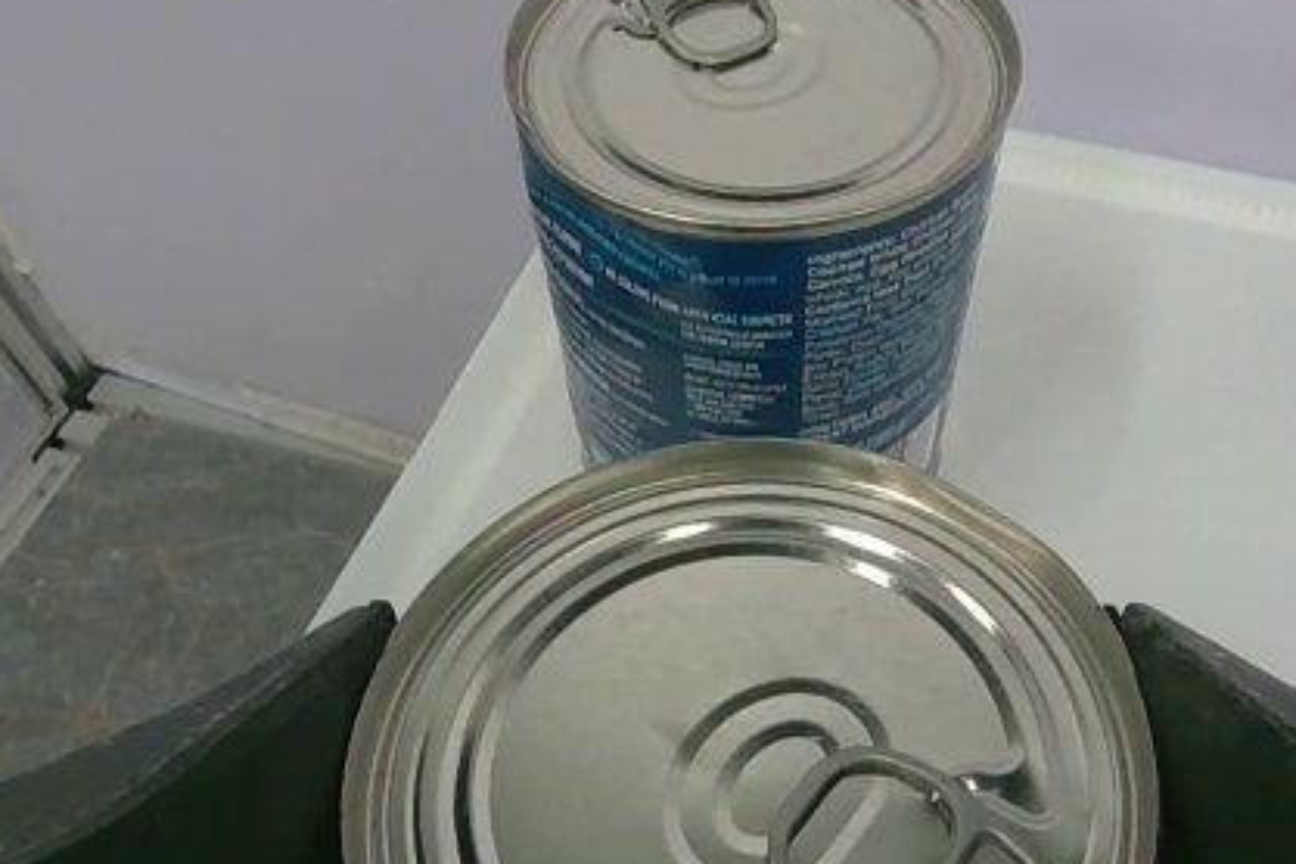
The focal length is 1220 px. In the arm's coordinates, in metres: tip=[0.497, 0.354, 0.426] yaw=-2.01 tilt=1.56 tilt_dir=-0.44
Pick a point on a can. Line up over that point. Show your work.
Can: pixel (750, 797)
Spot straight below the gripper: (746, 641)
Error right in the image ~ 0.001 m
Error up in the image ~ -0.028 m
Image right, in the arm's axes = (cos(yaw), sin(yaw)) = (cos(-2.01), sin(-2.01)) = (-0.425, -0.905)
Image up, in the arm's axes = (-sin(yaw), cos(yaw)) = (0.905, -0.425)
Move = error right * image right + error up * image up = 0.001 * (-0.425, -0.905) + (-0.028) * (0.905, -0.425) = (-0.026, 0.011) m
New position = tip + move = (0.497, 0.354) + (-0.026, 0.011) = (0.471, 0.365) m
Length of the move = sqrt((-0.026)**2 + 0.011**2) = 0.028 m
Already lined up (within 0.02 m)? 0.028 >= 0.02, so no
